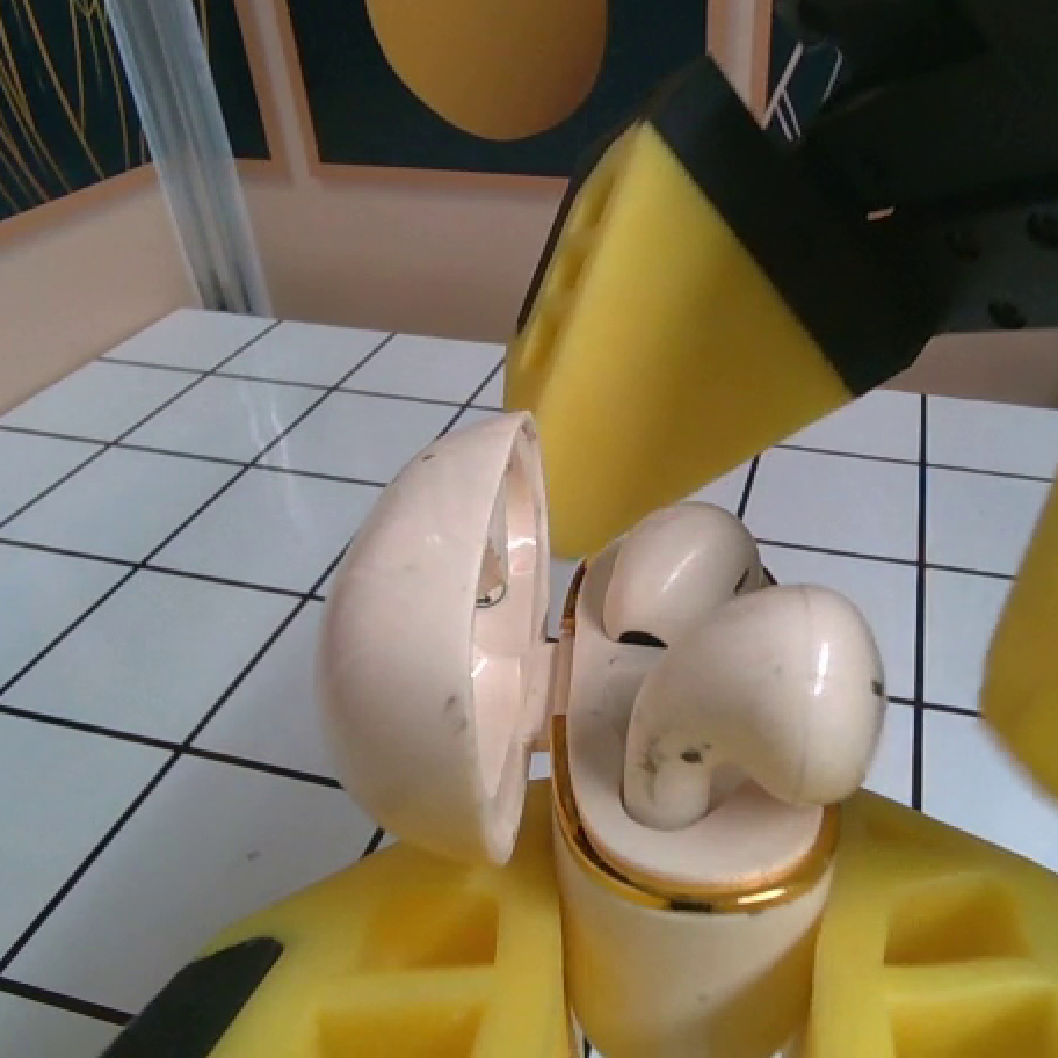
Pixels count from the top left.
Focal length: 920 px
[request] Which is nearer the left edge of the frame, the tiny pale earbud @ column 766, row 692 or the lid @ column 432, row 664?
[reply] the lid
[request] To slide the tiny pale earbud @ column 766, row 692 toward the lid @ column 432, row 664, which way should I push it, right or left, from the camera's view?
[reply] left
